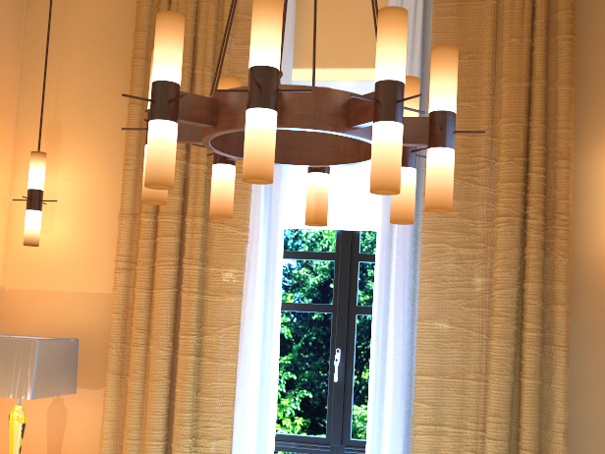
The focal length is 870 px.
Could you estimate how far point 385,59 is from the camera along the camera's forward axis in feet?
8.16

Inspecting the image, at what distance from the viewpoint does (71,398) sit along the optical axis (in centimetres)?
492

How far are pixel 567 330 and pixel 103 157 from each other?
2737 mm

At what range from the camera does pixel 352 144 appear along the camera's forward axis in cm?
310

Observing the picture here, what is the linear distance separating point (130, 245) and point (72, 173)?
2.12 feet

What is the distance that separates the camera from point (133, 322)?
15.4 ft

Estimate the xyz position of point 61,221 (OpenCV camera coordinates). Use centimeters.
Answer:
(-141, -3, 507)

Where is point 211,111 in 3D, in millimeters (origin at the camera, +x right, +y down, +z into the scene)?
(-283, -358, 2712)

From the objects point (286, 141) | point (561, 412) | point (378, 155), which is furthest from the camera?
point (561, 412)

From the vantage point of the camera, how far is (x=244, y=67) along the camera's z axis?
15.8ft

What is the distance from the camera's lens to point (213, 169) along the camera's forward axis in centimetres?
327

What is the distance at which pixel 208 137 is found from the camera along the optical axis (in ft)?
9.12

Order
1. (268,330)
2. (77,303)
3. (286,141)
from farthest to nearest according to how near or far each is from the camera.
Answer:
(77,303)
(268,330)
(286,141)

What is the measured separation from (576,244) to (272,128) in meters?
2.63

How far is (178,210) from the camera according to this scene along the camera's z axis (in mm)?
4732

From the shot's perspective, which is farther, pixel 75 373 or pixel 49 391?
pixel 75 373

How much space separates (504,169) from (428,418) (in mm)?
1315

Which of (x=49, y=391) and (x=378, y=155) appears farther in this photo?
(x=49, y=391)

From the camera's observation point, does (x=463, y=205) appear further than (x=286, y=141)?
Yes

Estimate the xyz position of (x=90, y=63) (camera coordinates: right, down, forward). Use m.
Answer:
(-1.25, -0.97, 5.16)

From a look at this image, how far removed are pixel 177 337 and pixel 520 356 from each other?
181cm

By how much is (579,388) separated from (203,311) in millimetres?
1997

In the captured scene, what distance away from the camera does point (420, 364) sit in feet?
14.6
